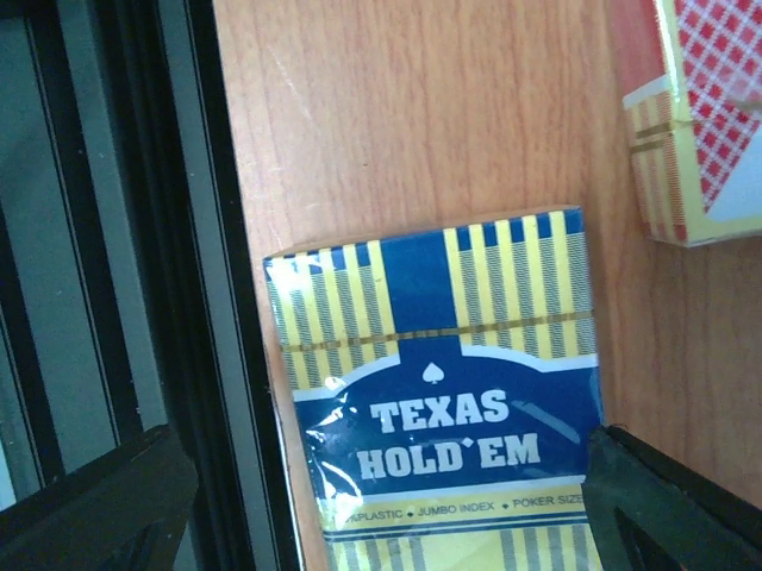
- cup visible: No.
- the blue deck near (435, 394) camera distance: 98 mm.
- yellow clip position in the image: Not found.
